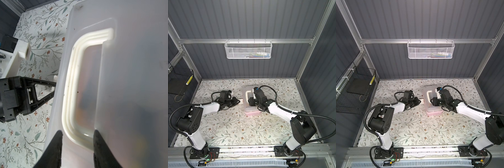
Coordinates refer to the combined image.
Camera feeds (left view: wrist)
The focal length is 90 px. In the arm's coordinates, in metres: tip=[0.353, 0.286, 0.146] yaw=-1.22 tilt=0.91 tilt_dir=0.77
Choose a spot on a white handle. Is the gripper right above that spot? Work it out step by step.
White handle: at (70, 87)
Going straight down, the gripper lands at: (105, 125)
Error right in the image ≈ -0.016 m
Error up in the image ≈ 0.052 m
Image right, in the arm's axes = (cos(yaw), sin(yaw)) = (cos(-1.22), sin(-1.22)) = (0.344, -0.939)
Image up, in the arm's axes = (-sin(yaw), cos(yaw)) = (0.939, 0.344)
Move = error right × image right + error up × image up = -0.016 × (0.344, -0.939) + 0.052 × (0.939, 0.344) = (0.043, 0.033) m
Goal = tip + move = (0.353, 0.286) + (0.043, 0.033) = (0.396, 0.319) m
Length of the move = √(0.043² + 0.033²) = 0.054 m
Lined up (within 0.02 m)? 0.054 ≥ 0.02, so no
